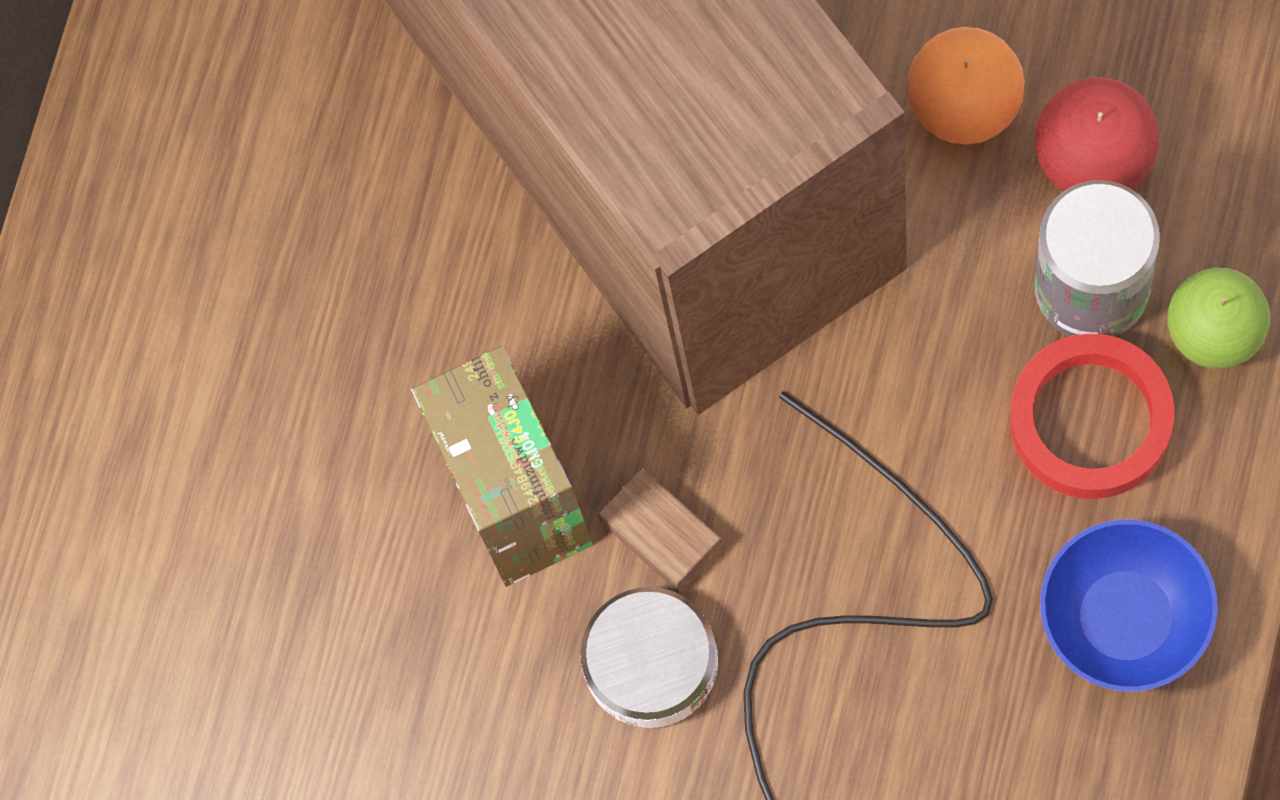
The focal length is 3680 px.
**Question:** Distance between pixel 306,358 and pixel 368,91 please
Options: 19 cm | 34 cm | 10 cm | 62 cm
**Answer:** 19 cm

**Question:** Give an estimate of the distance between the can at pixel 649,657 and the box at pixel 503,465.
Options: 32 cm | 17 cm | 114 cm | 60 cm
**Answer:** 17 cm

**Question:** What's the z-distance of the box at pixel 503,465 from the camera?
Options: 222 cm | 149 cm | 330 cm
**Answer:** 222 cm

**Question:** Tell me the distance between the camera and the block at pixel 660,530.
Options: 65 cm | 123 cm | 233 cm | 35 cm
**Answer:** 233 cm

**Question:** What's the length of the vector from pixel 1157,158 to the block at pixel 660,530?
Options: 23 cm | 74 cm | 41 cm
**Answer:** 41 cm

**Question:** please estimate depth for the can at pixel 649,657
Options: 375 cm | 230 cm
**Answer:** 230 cm

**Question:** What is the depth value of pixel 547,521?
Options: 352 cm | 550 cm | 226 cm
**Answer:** 226 cm

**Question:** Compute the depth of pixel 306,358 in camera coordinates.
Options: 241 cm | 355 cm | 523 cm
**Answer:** 241 cm

